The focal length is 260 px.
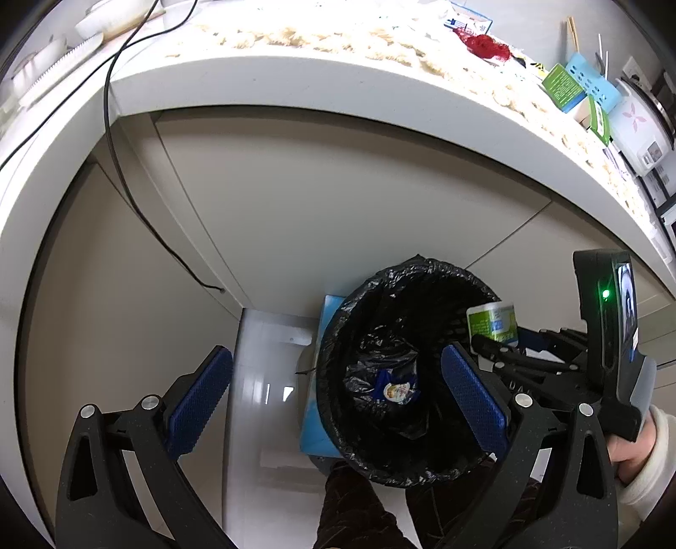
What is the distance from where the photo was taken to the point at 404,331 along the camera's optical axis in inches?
18.44

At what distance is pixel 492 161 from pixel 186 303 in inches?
18.06

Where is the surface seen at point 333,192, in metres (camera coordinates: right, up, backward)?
(-0.002, 0.083, -0.244)

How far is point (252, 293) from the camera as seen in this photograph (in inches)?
23.95

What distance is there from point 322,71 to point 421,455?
388 millimetres

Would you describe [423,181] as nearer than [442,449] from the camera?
Yes

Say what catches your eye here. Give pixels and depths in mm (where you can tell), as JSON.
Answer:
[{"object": "red mesh scrap", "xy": [485, 46]}, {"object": "light blue box", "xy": [327, 308]}, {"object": "blue-and-white packet", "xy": [469, 18]}, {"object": "green carton", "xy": [562, 85]}, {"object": "black liner", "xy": [380, 295], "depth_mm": 305}]

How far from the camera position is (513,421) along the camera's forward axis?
0.06 m

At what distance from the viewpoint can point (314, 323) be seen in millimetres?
863

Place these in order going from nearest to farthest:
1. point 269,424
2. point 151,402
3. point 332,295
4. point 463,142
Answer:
point 151,402
point 463,142
point 332,295
point 269,424

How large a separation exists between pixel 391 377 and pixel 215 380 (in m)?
0.45

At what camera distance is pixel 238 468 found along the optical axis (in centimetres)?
65.5

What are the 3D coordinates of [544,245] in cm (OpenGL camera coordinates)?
(27.4, 4.3, -25.9)

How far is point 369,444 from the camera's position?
0.27 metres

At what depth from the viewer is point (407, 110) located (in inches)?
5.10

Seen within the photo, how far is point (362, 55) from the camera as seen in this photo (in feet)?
0.35

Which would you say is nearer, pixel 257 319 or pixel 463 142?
pixel 463 142

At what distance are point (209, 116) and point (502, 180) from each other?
25.4cm
